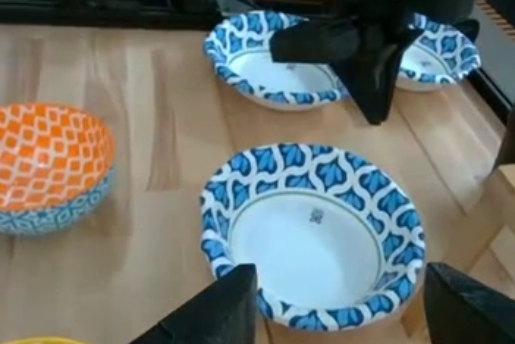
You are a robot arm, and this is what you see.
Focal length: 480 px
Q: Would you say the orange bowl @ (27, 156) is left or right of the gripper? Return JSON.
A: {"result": "left"}
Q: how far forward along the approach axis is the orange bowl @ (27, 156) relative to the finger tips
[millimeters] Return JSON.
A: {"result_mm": 298}
